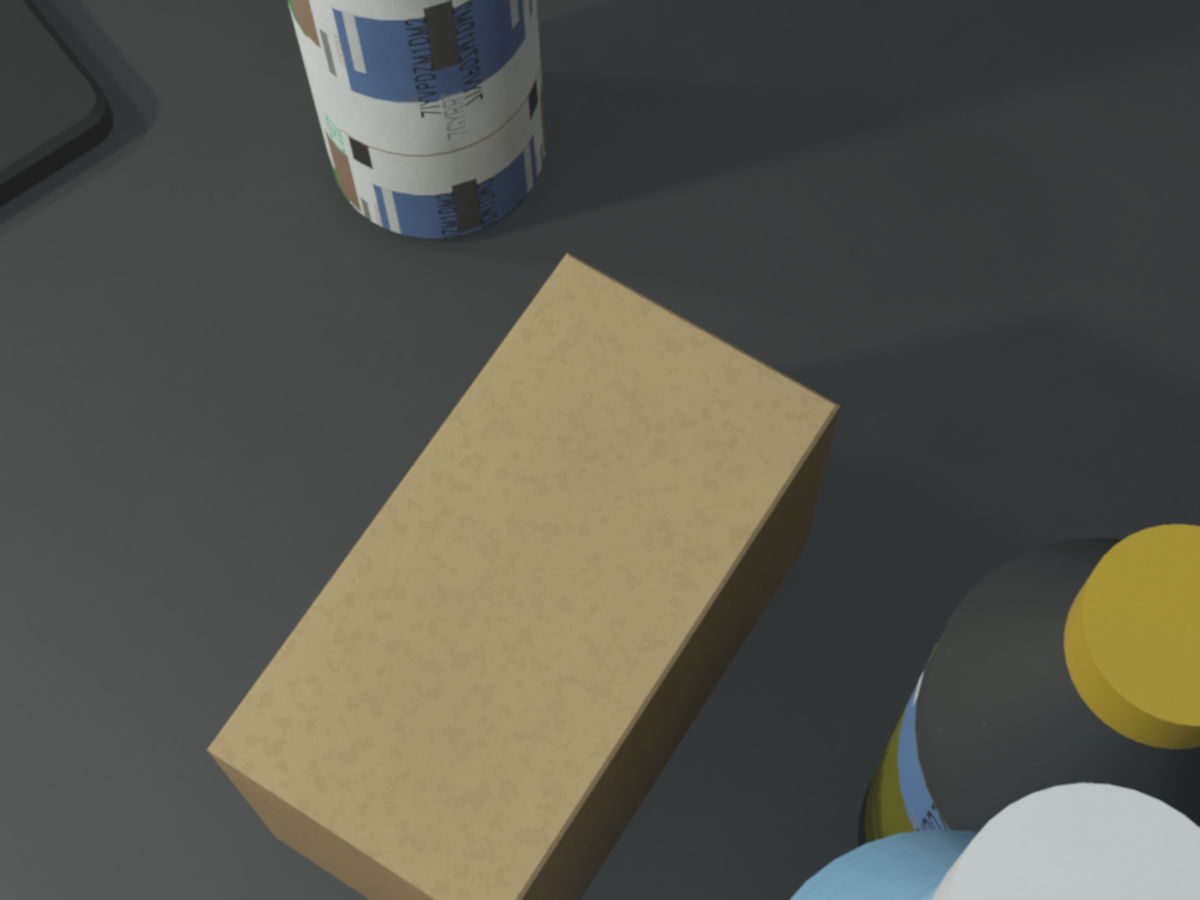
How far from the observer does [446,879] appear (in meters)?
0.35

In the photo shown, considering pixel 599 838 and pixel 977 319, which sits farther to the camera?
pixel 977 319

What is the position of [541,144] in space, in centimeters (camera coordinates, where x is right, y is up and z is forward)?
(-1.4, 7.3, 48.0)

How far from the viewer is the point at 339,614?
367 mm

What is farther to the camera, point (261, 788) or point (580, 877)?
point (580, 877)

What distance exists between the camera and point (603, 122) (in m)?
0.50

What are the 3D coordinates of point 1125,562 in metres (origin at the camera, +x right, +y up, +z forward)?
(0.076, -0.016, 0.287)

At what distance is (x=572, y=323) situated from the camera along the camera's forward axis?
38.9cm

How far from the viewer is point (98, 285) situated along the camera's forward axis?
0.48 meters

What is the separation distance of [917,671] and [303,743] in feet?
0.49

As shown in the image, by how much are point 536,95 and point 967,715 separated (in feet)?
0.66

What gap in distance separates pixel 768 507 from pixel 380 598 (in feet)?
0.24

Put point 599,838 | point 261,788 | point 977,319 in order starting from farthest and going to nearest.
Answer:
point 977,319 → point 599,838 → point 261,788

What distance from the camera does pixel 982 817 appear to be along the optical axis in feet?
1.04

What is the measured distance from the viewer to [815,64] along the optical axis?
504 mm

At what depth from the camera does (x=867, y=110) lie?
0.50 metres

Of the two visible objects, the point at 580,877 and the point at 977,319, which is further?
the point at 977,319

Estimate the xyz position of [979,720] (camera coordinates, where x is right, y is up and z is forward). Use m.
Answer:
(0.060, -0.043, 0.316)

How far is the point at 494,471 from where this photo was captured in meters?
0.38

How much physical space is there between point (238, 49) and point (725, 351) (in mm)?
187

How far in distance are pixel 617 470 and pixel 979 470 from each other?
119 mm

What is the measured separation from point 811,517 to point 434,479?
98mm

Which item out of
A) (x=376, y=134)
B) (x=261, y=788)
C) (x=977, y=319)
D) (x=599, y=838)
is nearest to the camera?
(x=261, y=788)
